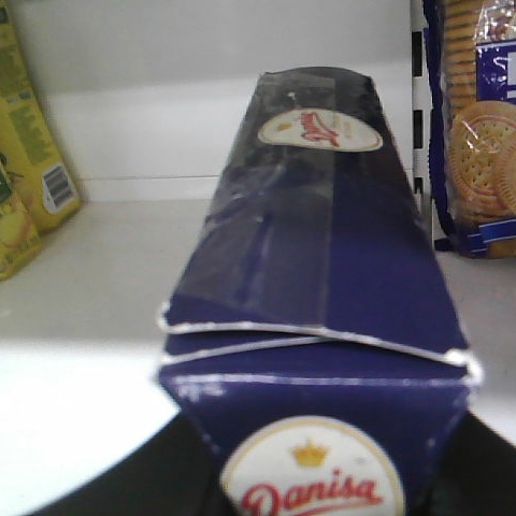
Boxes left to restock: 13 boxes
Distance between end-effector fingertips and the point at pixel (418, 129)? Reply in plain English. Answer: The point at pixel (418, 129) is located 27.5 centimeters from the end effector's fingertips.
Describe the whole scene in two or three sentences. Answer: A long dark blue box with Danisa labels on its top and near end stretches away from the camera over a white surface. Yellow packaging with a barcode stands at the left edge, and a blue and clear pack of round biscuits stands at the right. Behind them is a plain white back panel, and dark blurry shapes show at the bottom of the view.
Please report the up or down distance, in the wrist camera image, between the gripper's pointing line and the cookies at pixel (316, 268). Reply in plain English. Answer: Measured in the wrist cam image, the cookies at pixel (316, 268)'s vertical distance from the end effector's aim line is 4.1 centimeters up.
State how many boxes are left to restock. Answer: 13 boxes
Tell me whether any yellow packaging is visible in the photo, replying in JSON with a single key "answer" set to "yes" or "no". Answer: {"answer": "yes"}
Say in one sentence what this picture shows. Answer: A dark blue Danisa box sits close to the camera on a white shelf, with yellow packaging on the left and a pack of round biscuits on the right.
